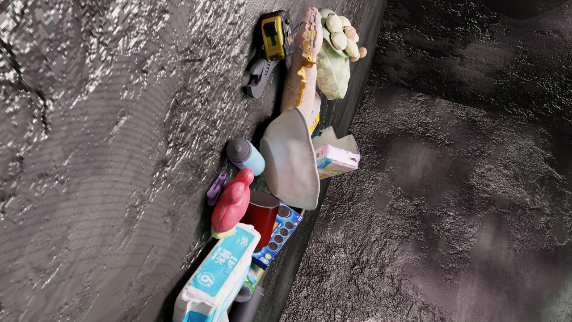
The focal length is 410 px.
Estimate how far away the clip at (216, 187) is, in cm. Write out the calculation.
Edge pixels: (224, 172), (207, 204)
Actual span ≈ 5.2 cm
Apparent span = √((224 - 207)² + (204 - 172)²) = 36 px
Depth = focal length · actual span / apparent span = 410 · 5.2 / 36 = 59.2 cm
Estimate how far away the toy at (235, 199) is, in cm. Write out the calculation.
Edge pixels: (252, 170), (214, 237)
Actual span ≈ 11.5 cm
Apparent span = √((252 - 214)² + (237 - 170)²) = 77 px
Depth = focal length · actual span / apparent span = 410 · 11.5 / 77 = 61.2 cm
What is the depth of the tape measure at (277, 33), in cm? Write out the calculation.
Edge pixels: (273, 11), (282, 59)
Actual span ≈ 6.8 cm
Apparent span = √((282 - 273)² + (59 - 11)²) = 49 px
Depth = focal length · actual span / apparent span = 410 · 6.8 / 49 = 56.9 cm
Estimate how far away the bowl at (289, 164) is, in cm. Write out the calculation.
Edge pixels: (286, 109), (304, 209)
Actual span ≈ 18.3 cm
Apparent span = √((304 - 286)² + (209 - 109)²) = 102 px
Depth = focal length · actual span / apparent span = 410 · 18.3 / 102 = 73.6 cm
